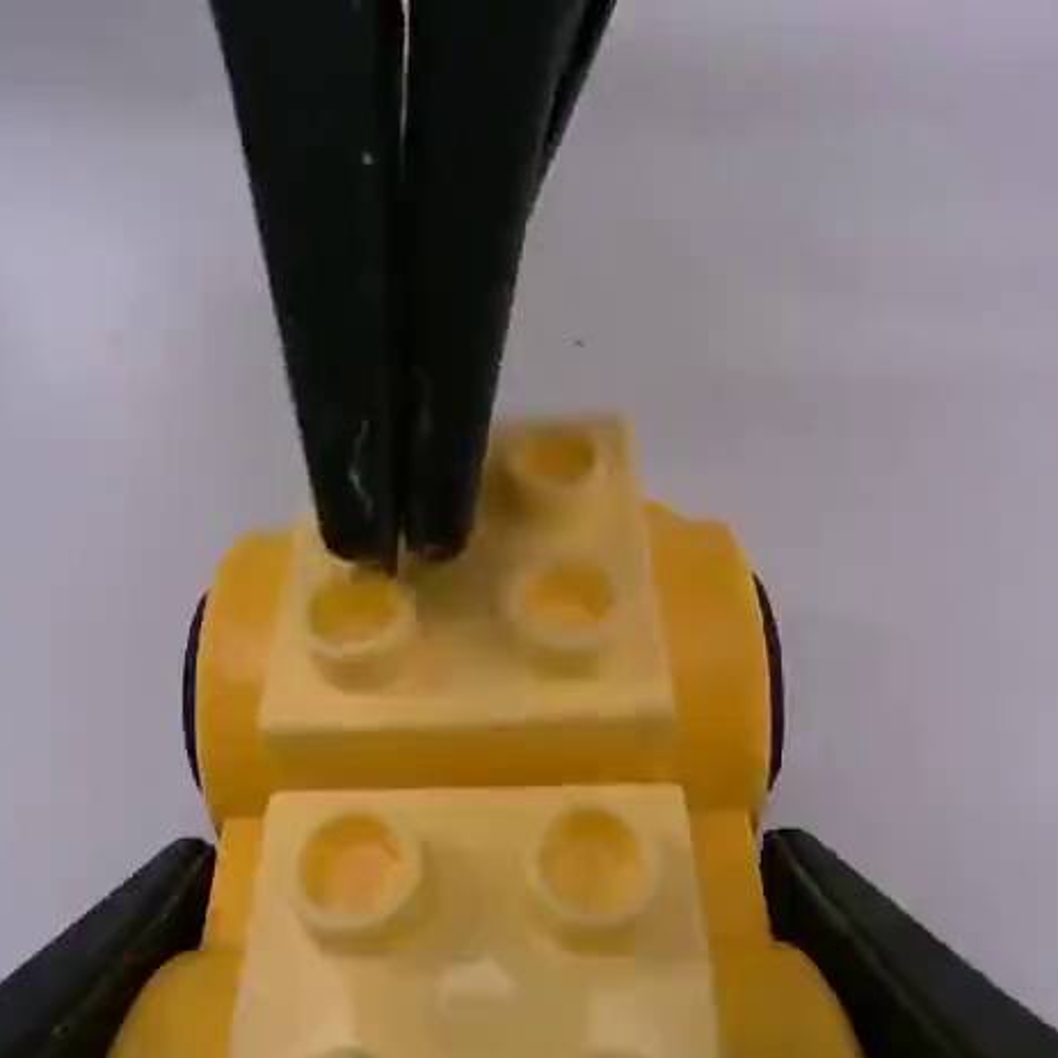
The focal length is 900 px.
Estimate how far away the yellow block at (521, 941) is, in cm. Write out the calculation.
Actual size: about 3.2 cm
Edges: (247, 941), (704, 941)
Size in the image = 704 - 247 = 457 px
Depth = focal length * actual size / size in the image = 900 * 3.2 / 457 = 6.3 cm
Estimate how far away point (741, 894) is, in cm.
7.7
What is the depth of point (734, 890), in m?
0.078
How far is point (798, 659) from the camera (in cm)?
11.5
